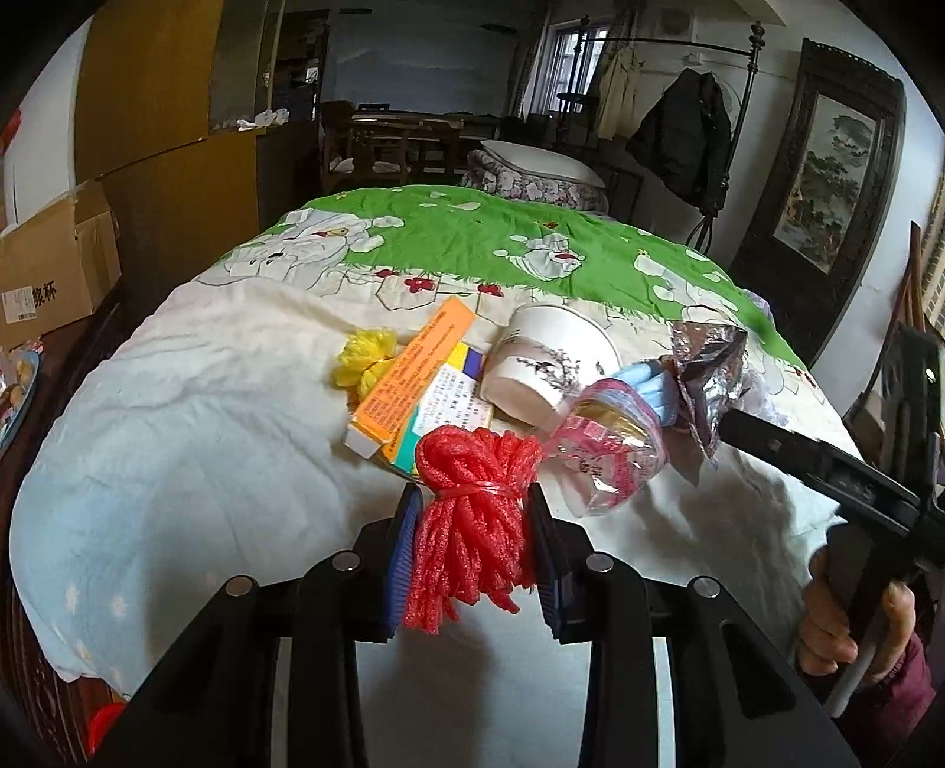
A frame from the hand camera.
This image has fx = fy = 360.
[request] In this picture, how far from the camera is the bed cover at x=195, y=462? (in meters)
[reply] around 0.155 m
[request] how wide would u say the orange carton at x=391, y=401 is
(in meters)
[reply] around 0.020 m
[request] Of the orange carton at x=391, y=401 and the white paper cup at x=549, y=353, which has the smaller depth?
[reply] the orange carton
